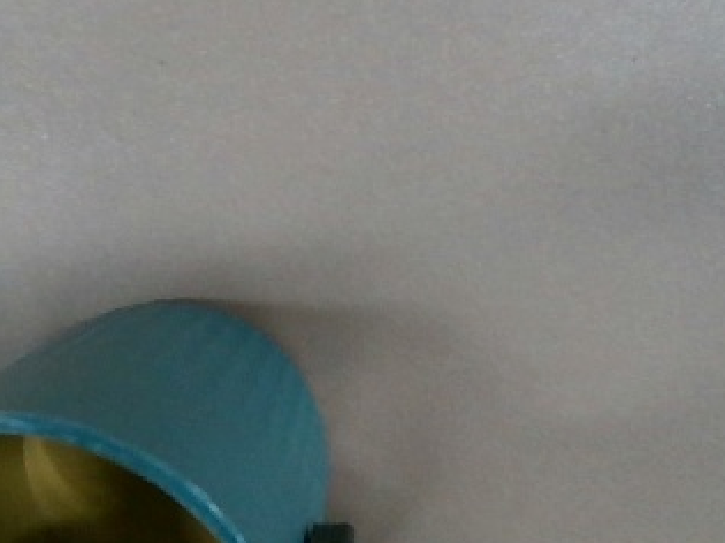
Input: Going by depth from the camera, is pixel x=553, y=182 the nearer one relative to the cup at x=113, y=440?
Output: no
Input: Tell me the distance from the viewpoint to pixel x=19, y=491. Tell me briefly.
Output: Depth: 8 inches.
Input: Depth estimate for pixel x=157, y=507, please. Answer in a sentence.
Output: It's roughly 8 inches from the lens.
Input: i need the depth for pixel x=422, y=256
Answer in a sentence.
Output: It's roughly 8 inches from the lens.
Input: Could you estimate how far pixel x=569, y=14 is from the camera? Answer in a sentence.
Output: It's roughly 8 inches from the lens.
Input: How far is the cup at x=113, y=440 away from pixel x=192, y=120? Answer in a sentence.
Output: It's about 4 inches.
